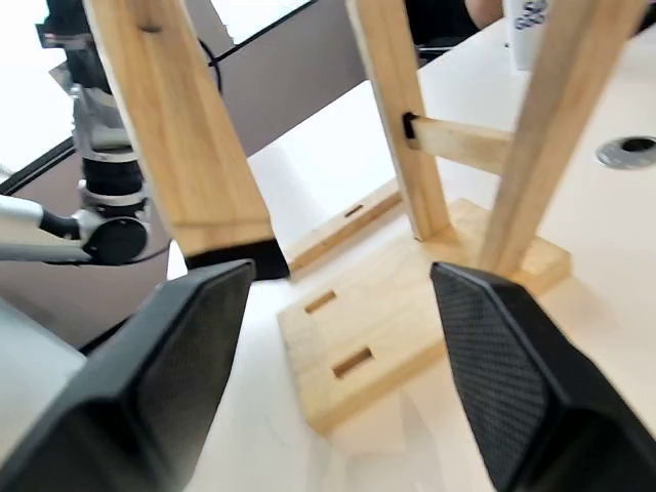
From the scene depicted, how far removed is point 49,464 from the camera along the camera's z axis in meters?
0.04

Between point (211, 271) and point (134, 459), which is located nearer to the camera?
point (134, 459)

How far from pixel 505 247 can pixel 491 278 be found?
137 mm

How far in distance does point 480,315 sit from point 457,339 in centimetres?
1.7

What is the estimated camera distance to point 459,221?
0.31 metres

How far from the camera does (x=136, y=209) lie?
1.302ft

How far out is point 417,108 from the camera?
0.24 m

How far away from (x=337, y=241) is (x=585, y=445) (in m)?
0.34

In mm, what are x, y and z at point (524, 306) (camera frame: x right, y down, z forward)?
(39, 10, 64)

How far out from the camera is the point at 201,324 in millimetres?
67

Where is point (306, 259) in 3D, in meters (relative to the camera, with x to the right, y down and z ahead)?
(-0.032, -0.001, 0.384)

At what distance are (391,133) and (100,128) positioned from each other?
0.989 ft

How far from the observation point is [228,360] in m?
0.08

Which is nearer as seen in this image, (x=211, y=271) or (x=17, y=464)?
(x=17, y=464)

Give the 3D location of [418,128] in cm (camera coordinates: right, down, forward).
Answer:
(6.3, -9.8, 23.2)

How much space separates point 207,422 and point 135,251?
42.0 centimetres

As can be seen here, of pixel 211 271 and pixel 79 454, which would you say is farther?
pixel 211 271

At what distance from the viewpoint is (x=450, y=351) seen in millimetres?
91

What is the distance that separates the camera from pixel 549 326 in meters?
0.06

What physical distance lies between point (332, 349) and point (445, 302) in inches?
7.25

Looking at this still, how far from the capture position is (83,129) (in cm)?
32.3
